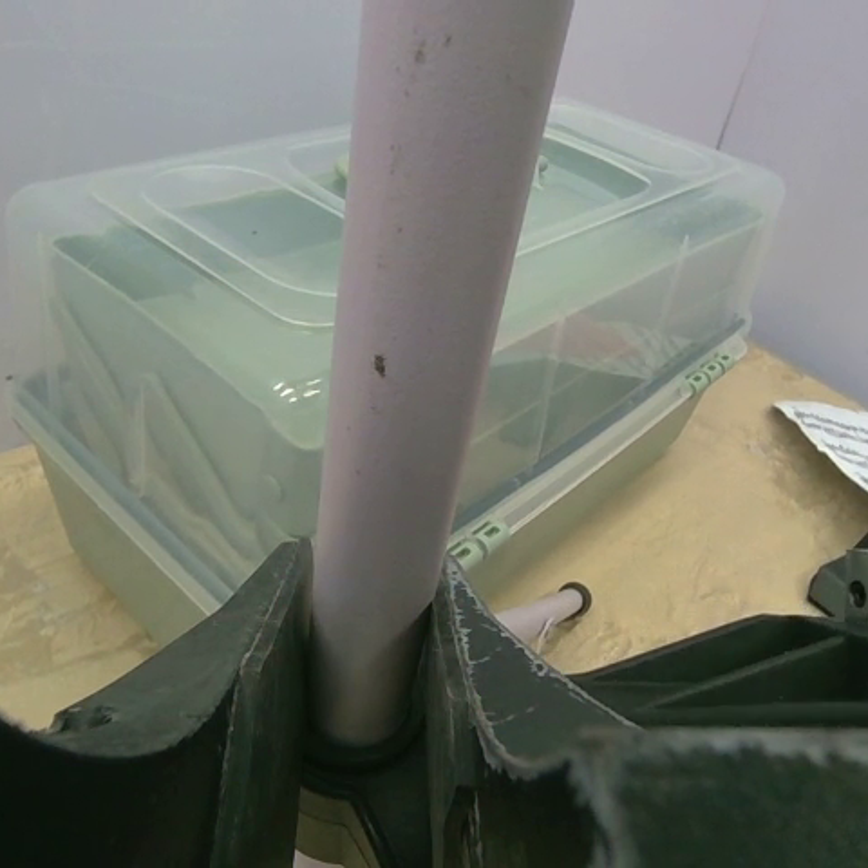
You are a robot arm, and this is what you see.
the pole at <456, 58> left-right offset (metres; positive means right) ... 0.011
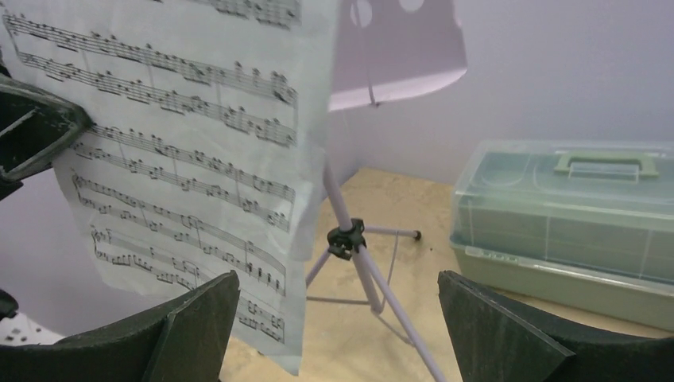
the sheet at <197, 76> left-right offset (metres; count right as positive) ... -0.065
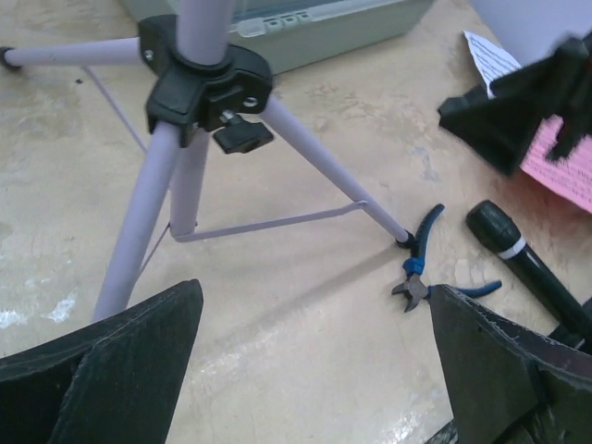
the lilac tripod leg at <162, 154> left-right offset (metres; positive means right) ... -0.066
